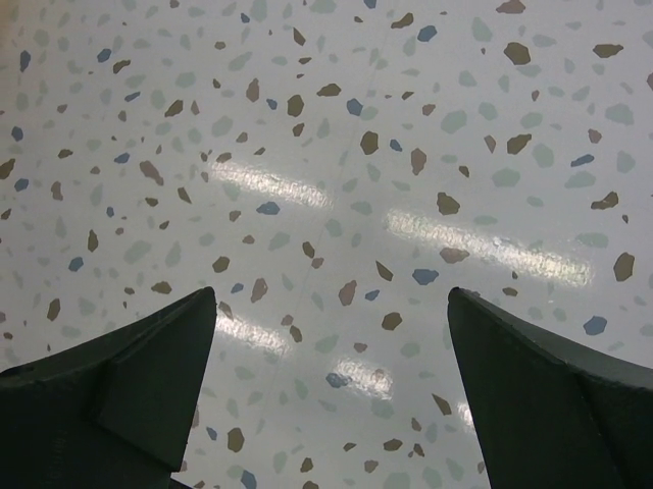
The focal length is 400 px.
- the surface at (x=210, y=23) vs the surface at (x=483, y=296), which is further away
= surface at (x=210, y=23)
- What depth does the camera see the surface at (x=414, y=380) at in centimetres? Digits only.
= 29.5
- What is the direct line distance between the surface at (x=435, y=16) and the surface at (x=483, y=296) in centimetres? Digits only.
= 22.3
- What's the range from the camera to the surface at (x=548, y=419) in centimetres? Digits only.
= 8.0
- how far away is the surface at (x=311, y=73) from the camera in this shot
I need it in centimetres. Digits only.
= 33.1
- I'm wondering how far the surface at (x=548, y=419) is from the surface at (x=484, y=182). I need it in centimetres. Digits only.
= 24.4
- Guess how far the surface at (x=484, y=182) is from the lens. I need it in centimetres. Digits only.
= 29.9
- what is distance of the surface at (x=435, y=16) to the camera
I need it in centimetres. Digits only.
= 31.6
